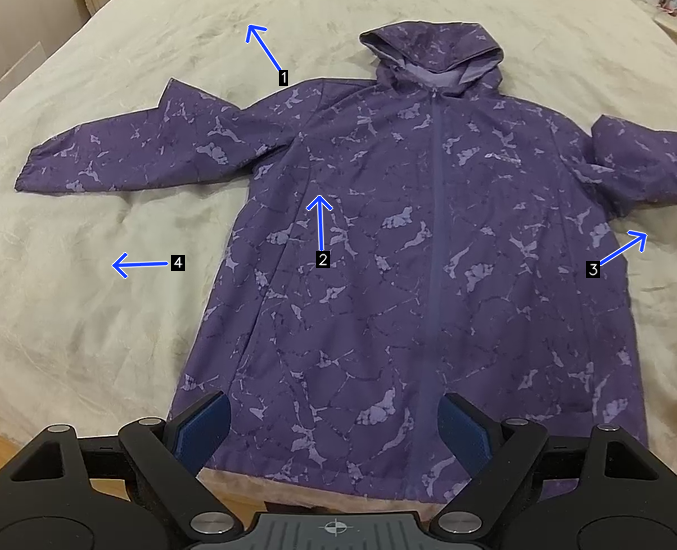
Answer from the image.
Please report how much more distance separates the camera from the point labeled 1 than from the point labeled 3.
approx. 257mm

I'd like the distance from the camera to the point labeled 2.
approx. 444mm

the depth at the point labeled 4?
approx. 405mm

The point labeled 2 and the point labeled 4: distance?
approx. 234mm

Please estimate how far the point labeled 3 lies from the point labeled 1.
approx. 738mm

